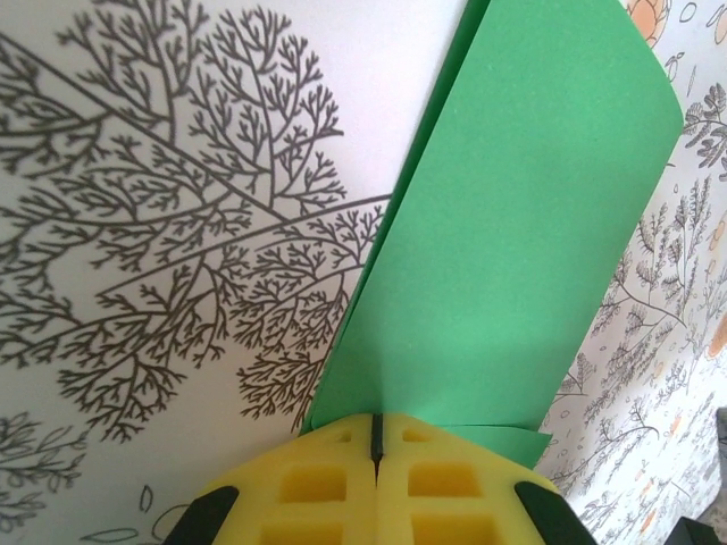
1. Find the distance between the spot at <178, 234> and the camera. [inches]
~2 inches
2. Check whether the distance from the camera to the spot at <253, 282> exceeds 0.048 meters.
yes
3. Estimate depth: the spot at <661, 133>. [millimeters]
~127 millimeters
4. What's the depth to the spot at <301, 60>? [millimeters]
~60 millimeters
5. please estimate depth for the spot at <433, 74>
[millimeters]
~73 millimeters
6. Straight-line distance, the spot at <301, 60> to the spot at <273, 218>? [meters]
~0.02 meters
